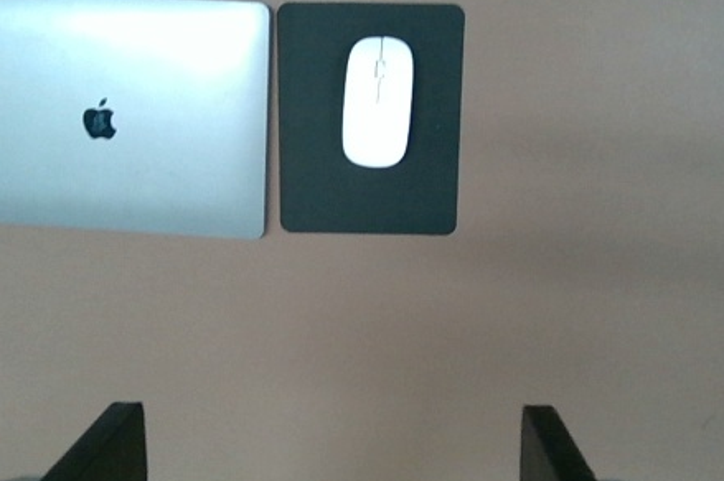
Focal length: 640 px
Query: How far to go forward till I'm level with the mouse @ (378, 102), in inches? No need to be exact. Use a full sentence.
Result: Measured along the approach axis, the fingertips are short of the mouse @ (378, 102) by 16 in.
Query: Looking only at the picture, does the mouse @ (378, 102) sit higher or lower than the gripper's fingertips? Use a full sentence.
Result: In the picture, the mouse @ (378, 102) appears higher than the gripper's fingertips.
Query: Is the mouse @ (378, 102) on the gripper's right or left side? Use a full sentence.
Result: Aligning the TCP with the mouse @ (378, 102) requires a shift to the right.
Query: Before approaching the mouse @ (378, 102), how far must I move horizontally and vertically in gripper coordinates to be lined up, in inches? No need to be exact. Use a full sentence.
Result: Move the gripper 1 in to the right and 4 in up.
